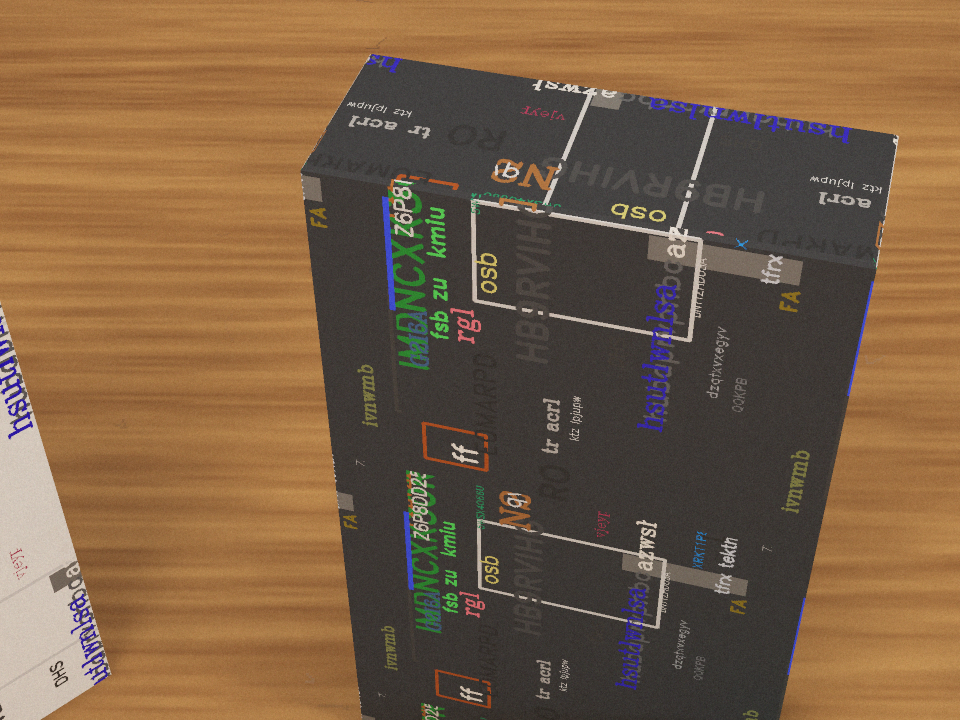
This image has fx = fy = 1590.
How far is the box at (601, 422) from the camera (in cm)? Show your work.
Real size ≈ 9.3 cm
Opposite edges: (324, 380), (835, 458)
Size in pixels = sqrt((835 - 324)^2 + (458 - 380)^2) = 517 px
Distance = focal length * real size / size in pixels = 1590 * 9.3 / 517 = 28.6 cm
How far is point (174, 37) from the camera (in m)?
0.583
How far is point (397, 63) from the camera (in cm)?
27.9
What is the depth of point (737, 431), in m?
0.271
